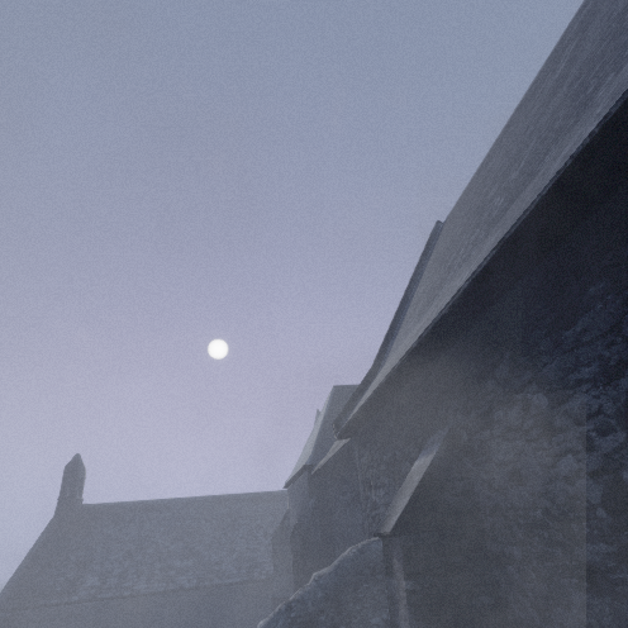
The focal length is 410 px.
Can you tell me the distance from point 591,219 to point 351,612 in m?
7.03

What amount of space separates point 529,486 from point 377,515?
471 centimetres

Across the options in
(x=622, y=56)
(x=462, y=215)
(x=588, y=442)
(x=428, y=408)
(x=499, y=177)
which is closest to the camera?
(x=588, y=442)

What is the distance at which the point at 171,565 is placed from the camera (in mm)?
27025

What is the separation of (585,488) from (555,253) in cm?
194

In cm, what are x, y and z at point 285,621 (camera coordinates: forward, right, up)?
(659, -47, -521)

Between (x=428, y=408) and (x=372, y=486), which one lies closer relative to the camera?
(x=428, y=408)

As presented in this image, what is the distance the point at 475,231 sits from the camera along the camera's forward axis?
6.97 m

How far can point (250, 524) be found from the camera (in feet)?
102

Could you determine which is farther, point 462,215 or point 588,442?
point 462,215

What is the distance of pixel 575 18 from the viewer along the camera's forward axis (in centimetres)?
786

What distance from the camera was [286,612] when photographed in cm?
670

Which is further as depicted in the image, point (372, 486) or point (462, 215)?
point (462, 215)

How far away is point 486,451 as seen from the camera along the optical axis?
4.39 metres

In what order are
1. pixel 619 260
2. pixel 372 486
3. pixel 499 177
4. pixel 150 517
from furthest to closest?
pixel 150 517 → pixel 372 486 → pixel 499 177 → pixel 619 260

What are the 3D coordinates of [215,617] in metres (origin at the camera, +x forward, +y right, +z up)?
(24.95, -6.24, -19.43)

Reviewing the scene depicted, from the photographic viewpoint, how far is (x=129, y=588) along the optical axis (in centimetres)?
2518

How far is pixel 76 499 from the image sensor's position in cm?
3199

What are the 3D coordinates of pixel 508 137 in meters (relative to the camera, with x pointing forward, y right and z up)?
(8.64, 4.07, 3.66)

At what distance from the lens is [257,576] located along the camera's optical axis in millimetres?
26424

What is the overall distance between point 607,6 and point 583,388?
5749mm

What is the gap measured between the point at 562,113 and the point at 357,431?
6.79m

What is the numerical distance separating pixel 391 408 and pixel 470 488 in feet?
8.29
